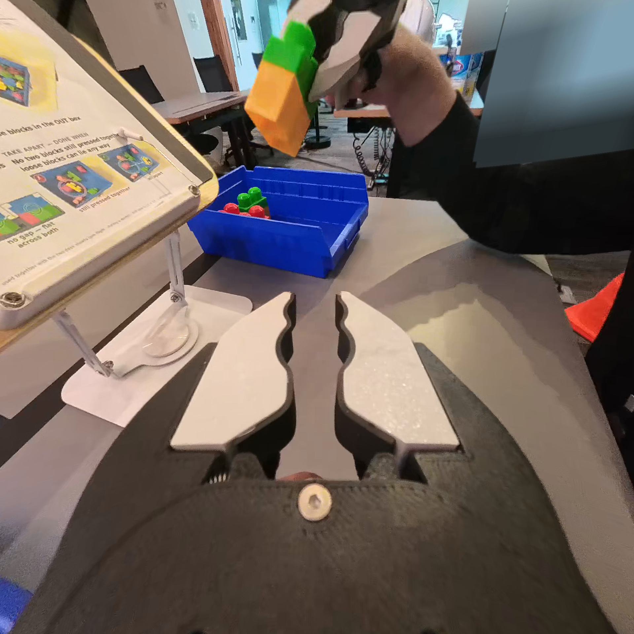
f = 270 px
[INFO] the blue bin near column 274, row 247 depth value: 441 mm
[INFO] the grey table near column 446, row 274 depth value: 442 mm
[INFO] the spot at column 582, row 287 depth value: 1521 mm
[INFO] the stand near column 86, row 171 depth value: 248 mm
[INFO] the green block near column 254, row 197 depth value: 544 mm
[INFO] the orange block near column 278, row 103 depth value: 216 mm
[INFO] the spot at column 277, row 597 distance from viewpoint: 39 mm
